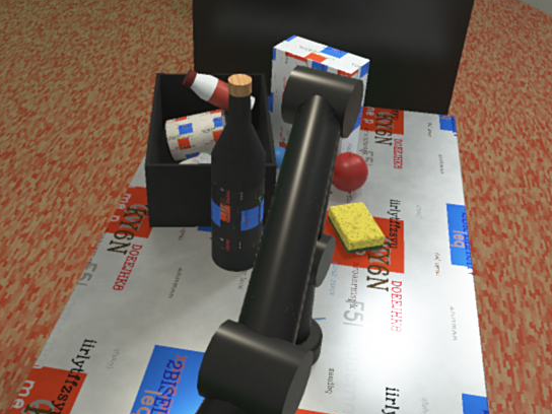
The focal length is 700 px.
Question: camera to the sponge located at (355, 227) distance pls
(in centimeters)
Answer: approx. 110.2 centimetres

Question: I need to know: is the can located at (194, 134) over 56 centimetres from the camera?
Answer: yes

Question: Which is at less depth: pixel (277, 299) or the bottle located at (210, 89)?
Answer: pixel (277, 299)

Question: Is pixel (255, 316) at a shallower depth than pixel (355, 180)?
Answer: yes

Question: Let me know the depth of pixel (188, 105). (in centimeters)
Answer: approx. 131.4 centimetres

